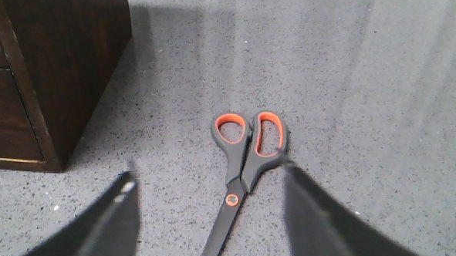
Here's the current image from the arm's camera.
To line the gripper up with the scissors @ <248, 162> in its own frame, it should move 0.035 m right and 0.110 m down.
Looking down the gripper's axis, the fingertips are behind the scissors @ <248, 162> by 0.202 m.
